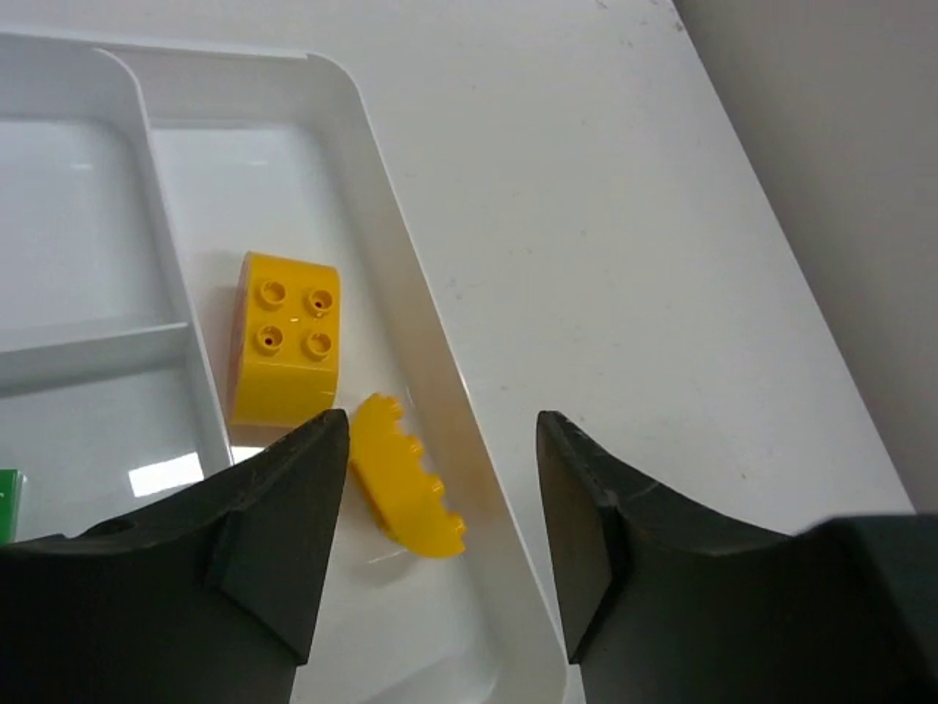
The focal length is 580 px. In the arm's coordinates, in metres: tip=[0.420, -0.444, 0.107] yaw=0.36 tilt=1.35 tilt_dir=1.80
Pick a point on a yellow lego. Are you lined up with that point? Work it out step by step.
Yellow lego: pixel (285, 336)
Where the gripper would land if lowered vertically: (367, 472)
Error right in the image ≈ -0.036 m
Error up in the image ≈ 0.039 m
Image right, in the arm's axes = (cos(yaw), sin(yaw)) = (cos(0.36), sin(0.36)) = (0.936, 0.352)
Image up, in the arm's axes = (-sin(yaw), cos(yaw)) = (-0.352, 0.936)
Move = error right × image right + error up × image up = -0.036 × (0.936, 0.352) + 0.039 × (-0.352, 0.936) = (-0.047, 0.024) m
Goal = tip + move = (0.420, -0.444) + (-0.047, 0.024) = (0.373, -0.420) m
Distance to move = √((-0.047)² + 0.024²) = 0.053 m
Lined up (within 0.02 m)? 0.053 ≥ 0.02, so no
